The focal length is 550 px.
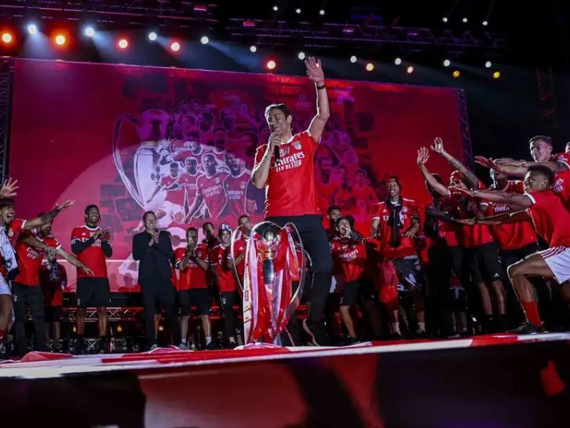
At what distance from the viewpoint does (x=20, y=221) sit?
25.1ft

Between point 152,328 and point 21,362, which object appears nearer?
point 21,362

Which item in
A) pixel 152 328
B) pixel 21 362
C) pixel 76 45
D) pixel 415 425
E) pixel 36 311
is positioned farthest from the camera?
pixel 76 45

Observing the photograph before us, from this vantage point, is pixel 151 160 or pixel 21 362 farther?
pixel 151 160

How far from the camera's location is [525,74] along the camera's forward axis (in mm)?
14402

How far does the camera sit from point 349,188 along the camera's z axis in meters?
12.7

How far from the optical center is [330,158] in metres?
12.6

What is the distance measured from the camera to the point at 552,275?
554 centimetres

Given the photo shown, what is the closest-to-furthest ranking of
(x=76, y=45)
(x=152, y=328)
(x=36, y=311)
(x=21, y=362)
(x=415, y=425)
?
(x=415, y=425) < (x=21, y=362) < (x=36, y=311) < (x=152, y=328) < (x=76, y=45)

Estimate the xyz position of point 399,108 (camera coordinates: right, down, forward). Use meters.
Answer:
(2.63, -2.48, 13.35)

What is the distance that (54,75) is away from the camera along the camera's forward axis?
11178 millimetres

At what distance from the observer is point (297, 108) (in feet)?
41.6

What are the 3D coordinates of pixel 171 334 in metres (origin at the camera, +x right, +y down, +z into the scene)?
(-1.87, 1.99, 8.97)

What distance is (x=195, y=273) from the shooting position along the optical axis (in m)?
9.58

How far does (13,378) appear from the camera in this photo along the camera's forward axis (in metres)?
2.18

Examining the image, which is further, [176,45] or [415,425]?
[176,45]

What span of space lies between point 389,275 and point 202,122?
17.4ft

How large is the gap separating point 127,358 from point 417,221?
6056 mm

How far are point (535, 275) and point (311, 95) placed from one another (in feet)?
27.2

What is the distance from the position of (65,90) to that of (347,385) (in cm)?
1057

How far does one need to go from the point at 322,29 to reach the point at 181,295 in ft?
22.1

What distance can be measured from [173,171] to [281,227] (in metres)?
7.30

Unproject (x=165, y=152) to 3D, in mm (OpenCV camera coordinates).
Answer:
(-2575, -1330, 11607)
